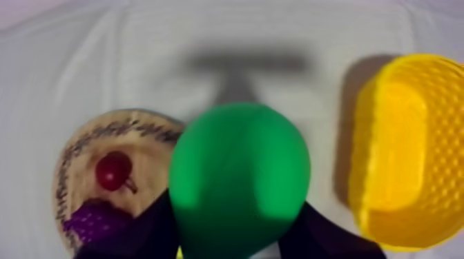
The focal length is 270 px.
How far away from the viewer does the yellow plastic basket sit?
about 339 millimeters
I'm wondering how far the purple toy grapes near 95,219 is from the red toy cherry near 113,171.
about 82 millimeters
